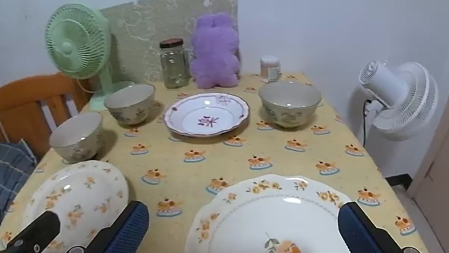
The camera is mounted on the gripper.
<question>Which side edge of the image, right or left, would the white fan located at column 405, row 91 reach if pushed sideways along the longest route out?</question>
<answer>Left</answer>
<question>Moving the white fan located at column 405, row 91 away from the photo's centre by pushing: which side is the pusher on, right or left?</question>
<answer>Left</answer>
